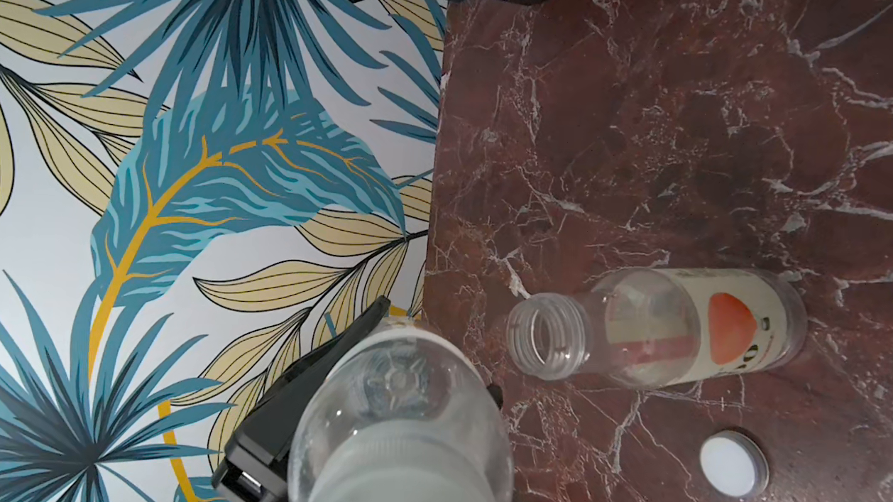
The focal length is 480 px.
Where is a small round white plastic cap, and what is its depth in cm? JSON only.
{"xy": [732, 460], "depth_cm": 33.3}
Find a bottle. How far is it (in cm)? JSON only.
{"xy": [661, 326], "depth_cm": 25.1}
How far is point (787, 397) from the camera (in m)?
0.313
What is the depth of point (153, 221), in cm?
63.5
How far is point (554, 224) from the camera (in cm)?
50.6
